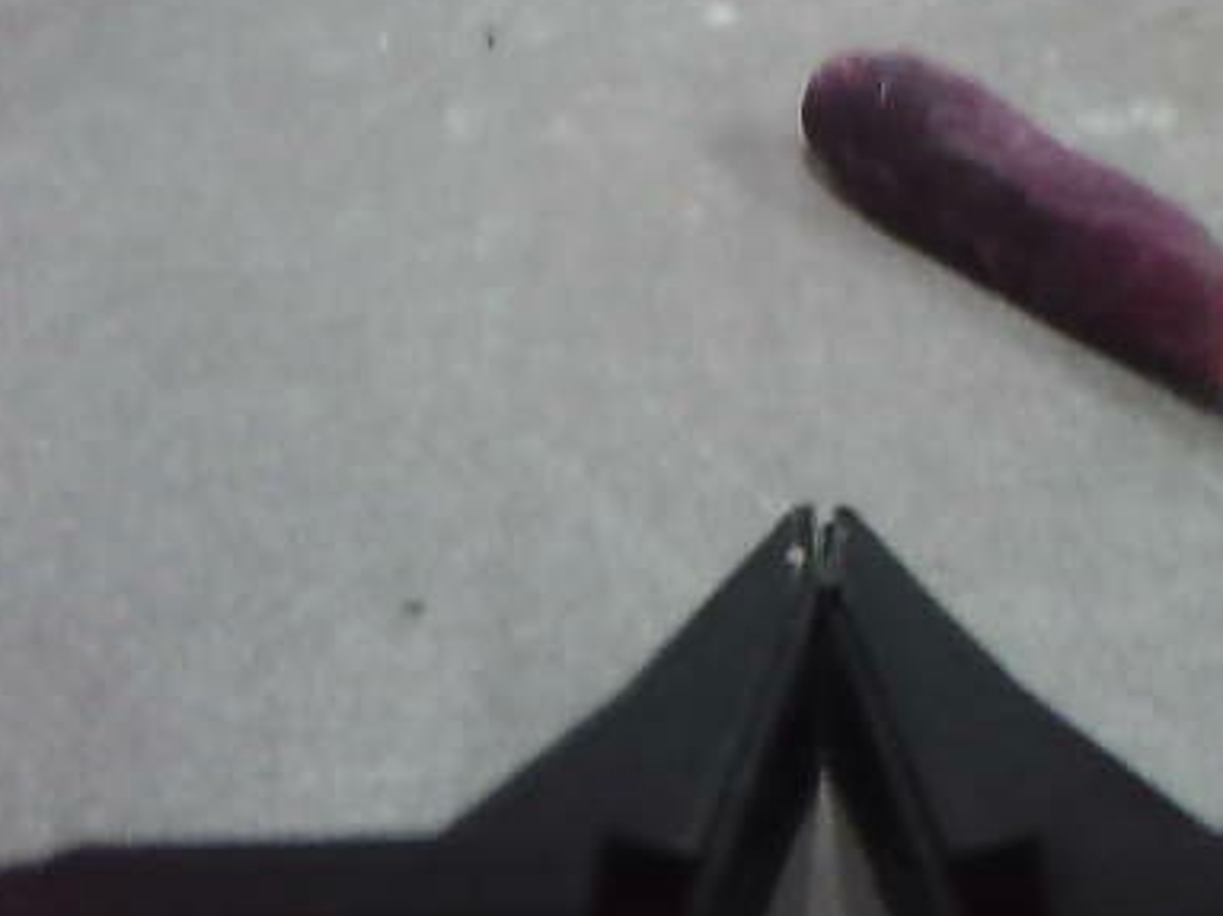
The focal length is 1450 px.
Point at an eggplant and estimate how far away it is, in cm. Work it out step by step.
Position in the image: (927, 151)
Opposite edges: (1044, 317), (1128, 177)
Apparent size = √((1128 - 1044)² + (317 - 177)²) = 163 px
Real size ≈ 3.8 cm
Distance = focal length · real size / apparent size = 1450 · 3.8 / 163 = 33.8 cm
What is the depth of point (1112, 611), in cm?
27.3
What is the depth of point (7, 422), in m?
0.312
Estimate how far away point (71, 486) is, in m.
0.296
